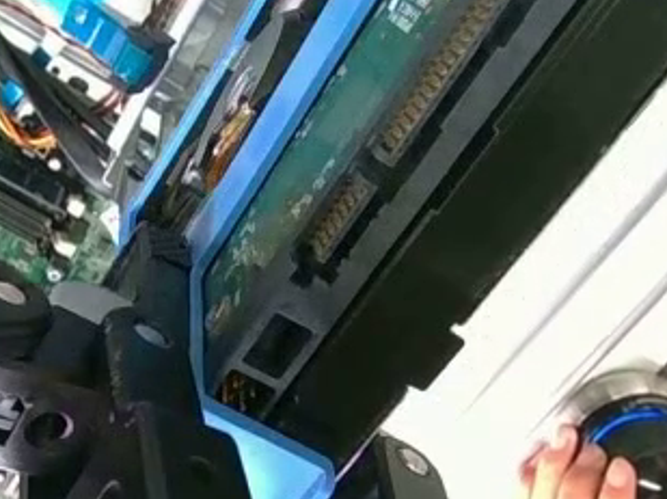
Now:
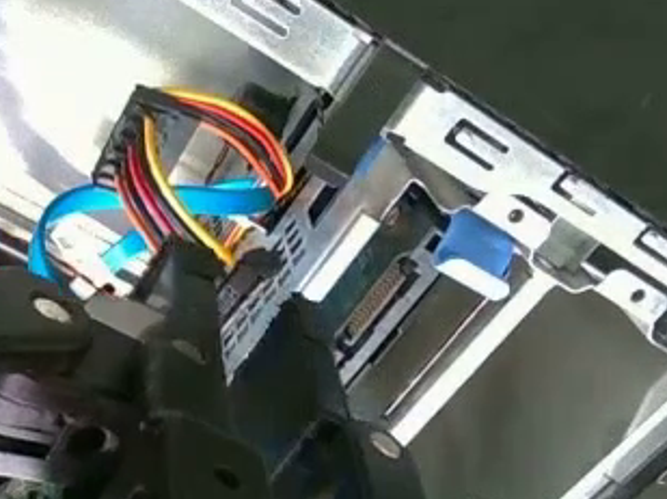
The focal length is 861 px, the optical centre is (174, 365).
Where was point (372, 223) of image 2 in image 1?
out of view
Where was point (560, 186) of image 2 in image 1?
out of view
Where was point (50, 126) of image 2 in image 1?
out of view
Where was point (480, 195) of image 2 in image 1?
out of view
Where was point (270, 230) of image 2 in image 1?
out of view
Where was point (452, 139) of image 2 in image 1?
out of view
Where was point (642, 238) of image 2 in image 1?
out of view
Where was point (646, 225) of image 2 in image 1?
out of view
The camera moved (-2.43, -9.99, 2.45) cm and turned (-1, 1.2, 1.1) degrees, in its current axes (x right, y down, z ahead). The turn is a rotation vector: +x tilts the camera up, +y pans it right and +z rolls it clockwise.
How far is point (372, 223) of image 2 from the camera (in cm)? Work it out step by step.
In image 1: out of view, so can't triangulate
Depth ≈ 19.0 cm
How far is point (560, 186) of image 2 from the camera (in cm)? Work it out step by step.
In image 1: out of view, so can't triangulate
Depth ≈ 16.2 cm
